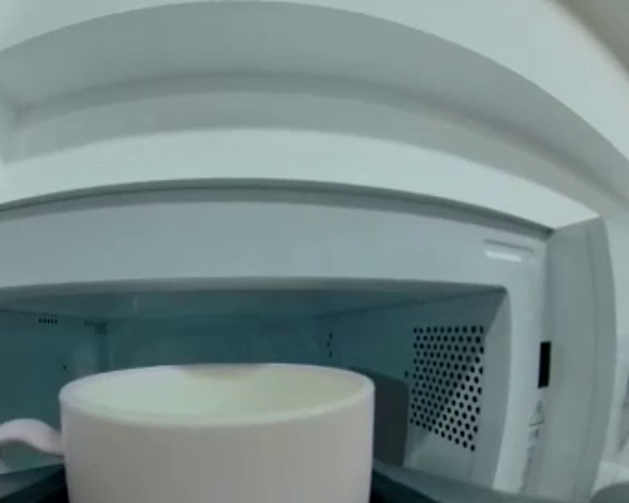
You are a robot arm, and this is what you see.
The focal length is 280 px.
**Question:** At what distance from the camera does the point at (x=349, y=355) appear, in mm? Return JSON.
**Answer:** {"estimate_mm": 279}

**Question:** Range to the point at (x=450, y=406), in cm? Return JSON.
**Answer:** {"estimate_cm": 14.2}

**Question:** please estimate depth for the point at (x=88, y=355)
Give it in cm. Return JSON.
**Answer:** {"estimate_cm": 23.6}

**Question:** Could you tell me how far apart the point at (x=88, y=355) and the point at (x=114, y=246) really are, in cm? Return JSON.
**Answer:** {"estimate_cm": 27.4}

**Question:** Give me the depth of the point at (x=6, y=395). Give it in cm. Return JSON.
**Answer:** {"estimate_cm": 10.0}

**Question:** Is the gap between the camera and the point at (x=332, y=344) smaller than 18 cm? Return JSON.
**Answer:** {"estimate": false}

